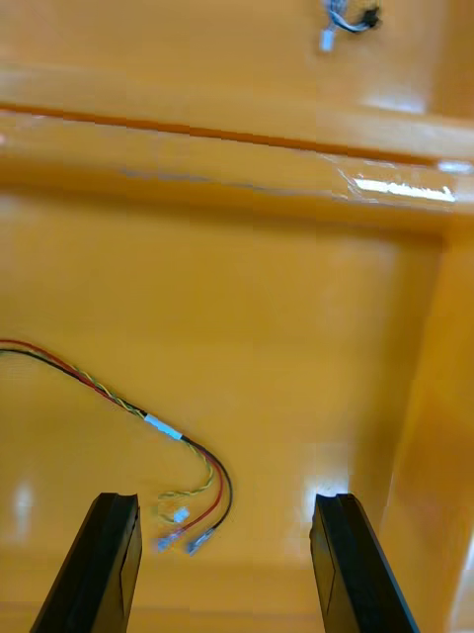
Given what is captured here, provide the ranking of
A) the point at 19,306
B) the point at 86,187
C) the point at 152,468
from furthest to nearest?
1. the point at 152,468
2. the point at 19,306
3. the point at 86,187

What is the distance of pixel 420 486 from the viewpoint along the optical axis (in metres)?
0.225

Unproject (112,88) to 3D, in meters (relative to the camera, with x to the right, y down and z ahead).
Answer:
(-0.041, -0.080, 0.136)

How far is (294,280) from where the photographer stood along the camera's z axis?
0.220 meters

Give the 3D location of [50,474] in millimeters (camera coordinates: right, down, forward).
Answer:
(-109, 96, 236)

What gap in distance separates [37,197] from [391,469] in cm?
26.5

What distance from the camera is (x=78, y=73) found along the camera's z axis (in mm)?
135

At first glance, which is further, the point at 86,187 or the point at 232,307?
the point at 232,307

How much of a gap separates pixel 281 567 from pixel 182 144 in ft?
0.870

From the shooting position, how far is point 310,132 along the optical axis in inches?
5.65

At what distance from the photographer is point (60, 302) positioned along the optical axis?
0.705ft

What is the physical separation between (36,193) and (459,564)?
28.8 cm

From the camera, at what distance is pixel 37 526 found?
9.57 inches

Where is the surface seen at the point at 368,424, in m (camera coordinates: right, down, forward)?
(0.087, 0.068, 0.242)

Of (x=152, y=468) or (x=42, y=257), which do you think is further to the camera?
(x=152, y=468)

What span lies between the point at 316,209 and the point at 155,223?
3.33 inches

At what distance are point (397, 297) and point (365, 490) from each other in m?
0.127

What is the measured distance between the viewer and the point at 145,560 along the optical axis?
0.253 metres

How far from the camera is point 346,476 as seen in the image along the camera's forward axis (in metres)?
0.248

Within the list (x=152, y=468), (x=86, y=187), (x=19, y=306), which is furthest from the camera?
(x=152, y=468)

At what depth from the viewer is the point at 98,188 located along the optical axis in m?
0.192

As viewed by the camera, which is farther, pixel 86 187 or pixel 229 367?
pixel 229 367
